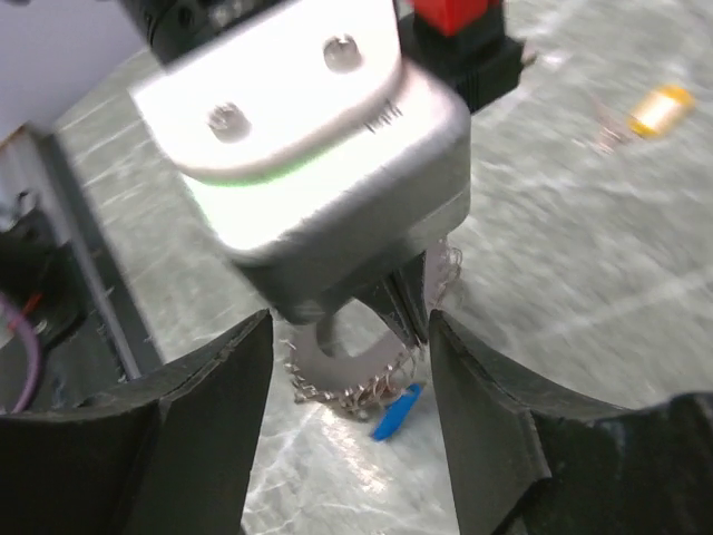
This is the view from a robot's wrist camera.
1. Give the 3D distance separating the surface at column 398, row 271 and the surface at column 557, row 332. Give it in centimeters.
They're about 15.9cm apart.
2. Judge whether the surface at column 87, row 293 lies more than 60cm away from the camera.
No
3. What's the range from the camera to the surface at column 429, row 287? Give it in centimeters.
It's roughly 29.5cm from the lens.
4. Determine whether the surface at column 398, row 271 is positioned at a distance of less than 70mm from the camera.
No
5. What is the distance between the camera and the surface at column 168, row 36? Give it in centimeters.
It's about 13.8cm away.
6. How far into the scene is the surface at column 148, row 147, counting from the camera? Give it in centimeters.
Maybe 51.1cm.
